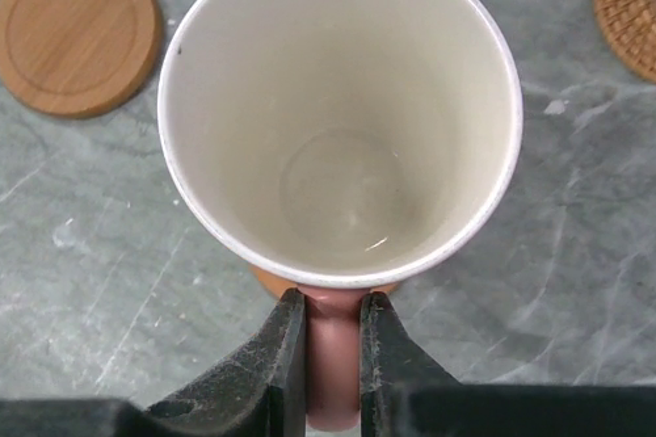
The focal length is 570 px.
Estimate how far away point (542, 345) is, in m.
0.269
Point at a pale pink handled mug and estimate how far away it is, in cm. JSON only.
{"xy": [339, 114], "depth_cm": 19.5}
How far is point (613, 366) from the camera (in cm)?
26.6
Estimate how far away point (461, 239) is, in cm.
12.2
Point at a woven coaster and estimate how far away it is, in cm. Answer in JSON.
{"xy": [648, 47], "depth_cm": 27.6}
